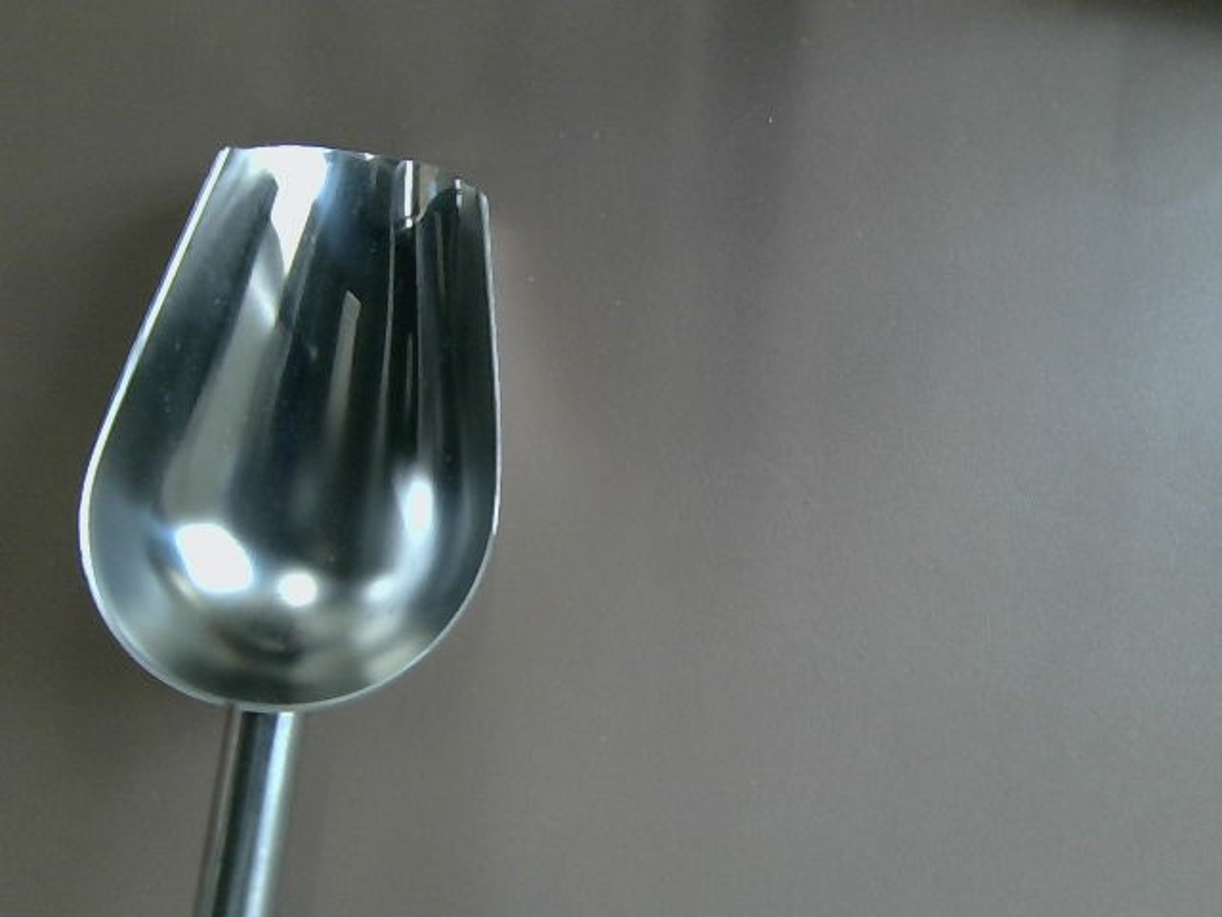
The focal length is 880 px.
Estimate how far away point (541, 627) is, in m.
0.253
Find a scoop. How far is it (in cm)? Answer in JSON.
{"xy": [291, 501], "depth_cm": 22.5}
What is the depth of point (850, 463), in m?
0.256
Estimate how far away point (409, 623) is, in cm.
21.9
